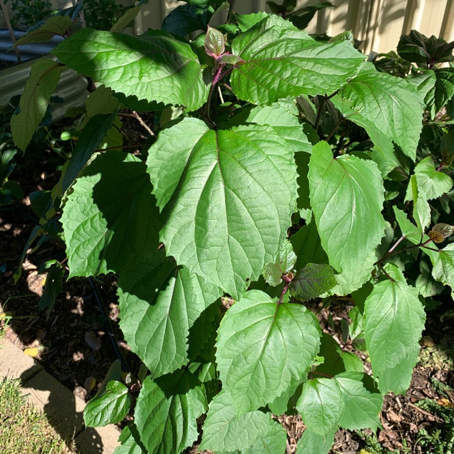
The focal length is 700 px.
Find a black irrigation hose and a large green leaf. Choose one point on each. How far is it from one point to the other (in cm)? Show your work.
Black irrigation hose: at (108, 324), depth ≈ 146.7 cm
Large green leaf: at (223, 198), depth ≈ 85.5 cm
Gap across the image ≈ 34.3 cm
Depth gap = 146.7 − 85.5 = 61.2 cm
Distance = √(gap across the image² + depth gap²) = √(34.3² + 61.2²) = 70.2 cm
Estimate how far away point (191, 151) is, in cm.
87.9
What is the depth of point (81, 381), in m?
1.45
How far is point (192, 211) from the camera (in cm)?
85.3
